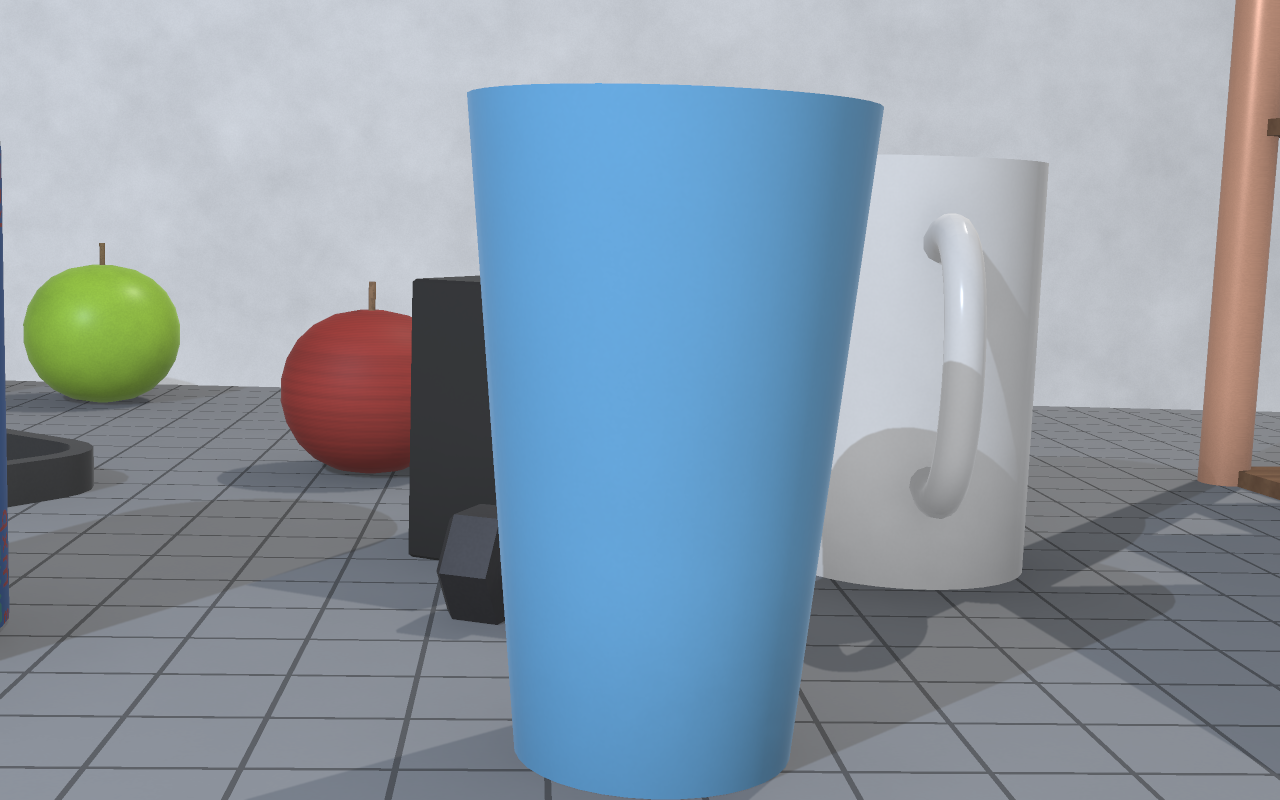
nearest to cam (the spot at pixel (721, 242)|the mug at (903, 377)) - the spot at pixel (721, 242)
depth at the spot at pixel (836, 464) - 40.1 centimetres
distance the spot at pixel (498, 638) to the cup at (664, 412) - 12.1 centimetres
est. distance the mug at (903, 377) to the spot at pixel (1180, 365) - 70.3 centimetres
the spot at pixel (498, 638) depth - 33.9 centimetres
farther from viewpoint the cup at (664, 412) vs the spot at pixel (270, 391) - the spot at pixel (270, 391)
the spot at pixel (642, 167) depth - 22.7 centimetres
